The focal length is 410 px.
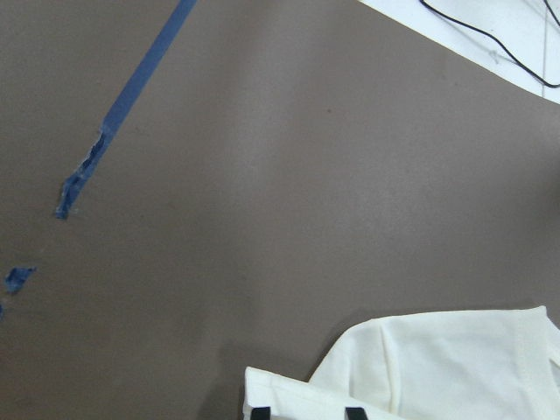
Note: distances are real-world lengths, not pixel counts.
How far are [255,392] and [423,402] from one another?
113mm

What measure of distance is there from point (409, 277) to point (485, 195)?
99 mm

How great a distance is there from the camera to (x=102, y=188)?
227 millimetres

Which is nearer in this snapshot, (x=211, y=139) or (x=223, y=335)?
(x=223, y=335)

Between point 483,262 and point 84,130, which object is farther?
point 483,262

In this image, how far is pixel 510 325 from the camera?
274 mm

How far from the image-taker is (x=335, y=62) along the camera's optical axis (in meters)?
0.308

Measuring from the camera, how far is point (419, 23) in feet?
1.703

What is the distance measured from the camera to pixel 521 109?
352 millimetres

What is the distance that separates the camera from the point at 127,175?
23.3cm

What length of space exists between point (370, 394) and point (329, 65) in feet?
0.744

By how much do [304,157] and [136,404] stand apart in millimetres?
172

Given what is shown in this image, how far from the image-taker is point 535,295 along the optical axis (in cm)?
28.9

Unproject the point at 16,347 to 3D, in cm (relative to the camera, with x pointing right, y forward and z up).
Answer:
(-12.4, 19.0, -6.4)

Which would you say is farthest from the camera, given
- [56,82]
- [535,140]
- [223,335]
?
[535,140]

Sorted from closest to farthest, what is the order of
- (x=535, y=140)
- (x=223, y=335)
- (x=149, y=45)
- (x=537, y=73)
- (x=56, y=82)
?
(x=223, y=335), (x=56, y=82), (x=149, y=45), (x=535, y=140), (x=537, y=73)

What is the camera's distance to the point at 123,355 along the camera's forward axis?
202mm

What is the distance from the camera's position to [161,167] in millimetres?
241

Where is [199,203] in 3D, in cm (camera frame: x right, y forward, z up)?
(-4.8, 24.0, 0.5)

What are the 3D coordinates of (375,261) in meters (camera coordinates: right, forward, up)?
(0.061, 0.261, -0.031)

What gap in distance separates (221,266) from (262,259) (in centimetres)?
2.4

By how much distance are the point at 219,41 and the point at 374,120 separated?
125 millimetres

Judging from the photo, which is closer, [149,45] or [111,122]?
[111,122]
